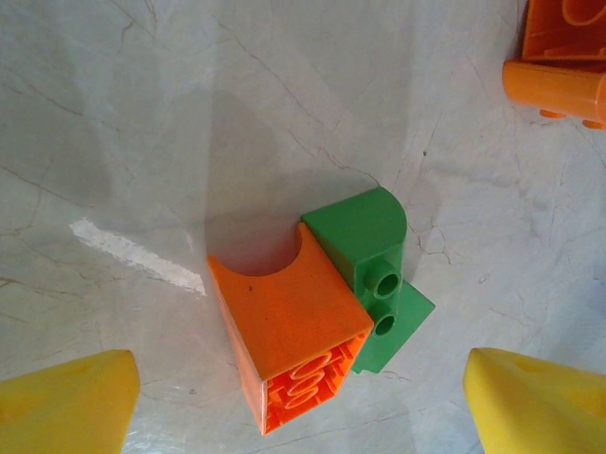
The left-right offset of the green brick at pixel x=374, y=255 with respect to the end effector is 2 cm to the right.
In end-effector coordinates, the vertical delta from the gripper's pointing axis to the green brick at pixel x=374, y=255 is 2 cm up.
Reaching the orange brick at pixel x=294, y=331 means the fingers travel 0 cm to the left, 1 cm up and 0 cm forward.
